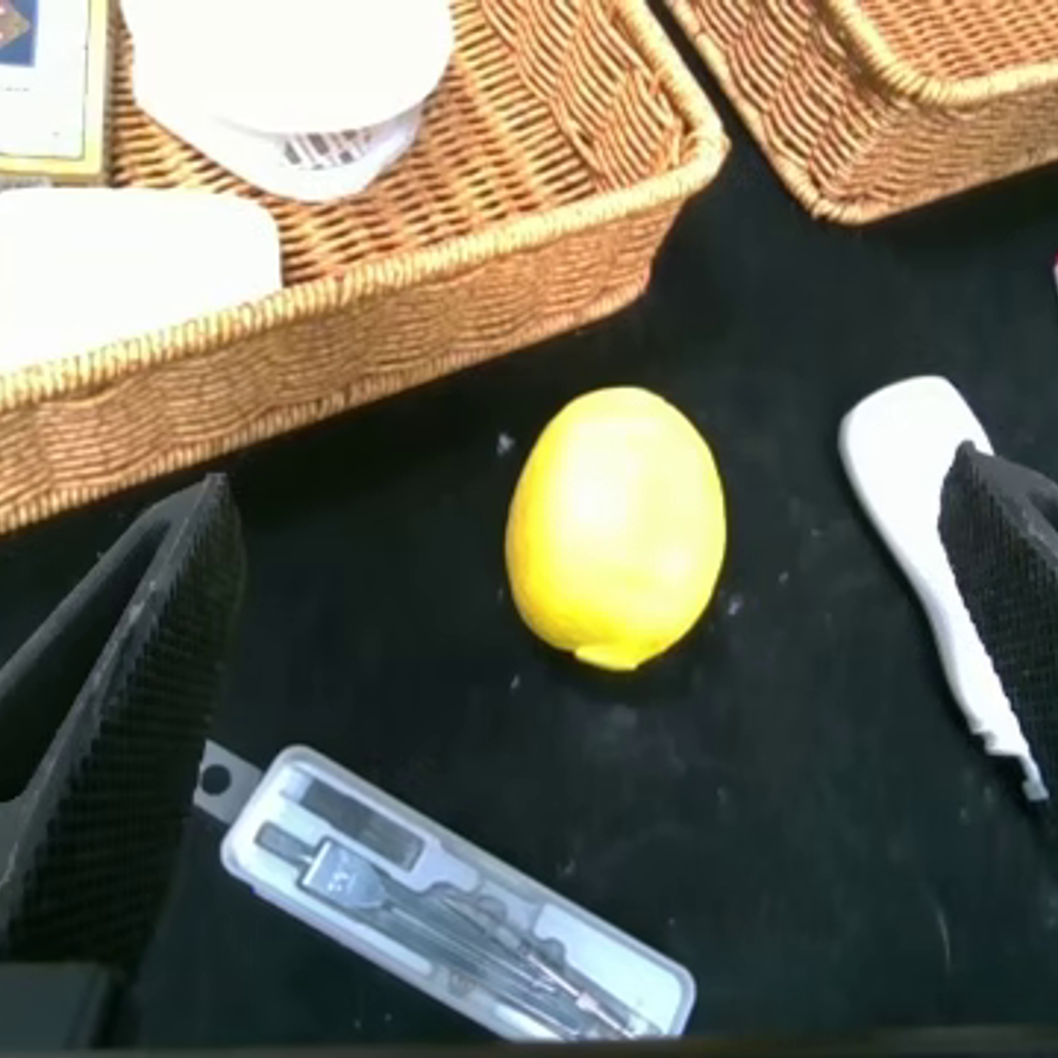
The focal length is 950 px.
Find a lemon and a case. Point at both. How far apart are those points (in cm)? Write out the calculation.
Lemon: at (615, 530), depth ~ 24.8 cm
Case: at (445, 912), depth ~ 24.2 cm
Offset in the image plane ~ 10.7 cm
Depth offset = 24.8 - 24.2 = 0.6 cm
Straight-line distance = sqrt(offset in the image plane**2 + depth offset**2) = sqrt(10.7**2 + 0.6**2) = 10.7 cm
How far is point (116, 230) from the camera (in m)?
0.269
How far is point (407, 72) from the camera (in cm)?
30.9
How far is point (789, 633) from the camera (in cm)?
30.9
